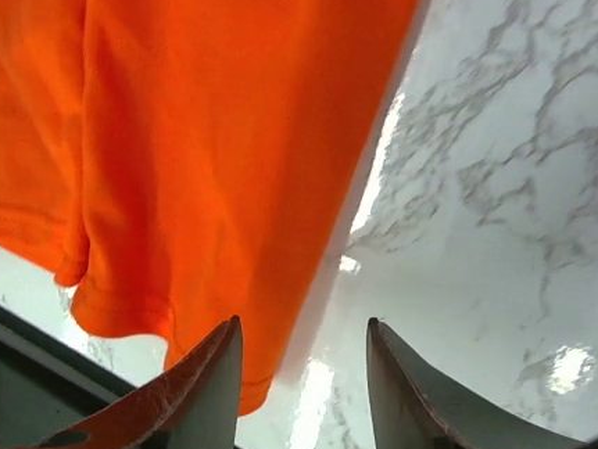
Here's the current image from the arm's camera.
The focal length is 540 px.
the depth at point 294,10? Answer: about 0.148 m
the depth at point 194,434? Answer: about 0.086 m
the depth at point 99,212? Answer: about 0.192 m
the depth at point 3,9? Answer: about 0.202 m
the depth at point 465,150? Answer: about 0.146 m
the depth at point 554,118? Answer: about 0.134 m
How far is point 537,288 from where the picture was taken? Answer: about 0.146 m
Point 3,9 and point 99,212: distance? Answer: about 0.083 m
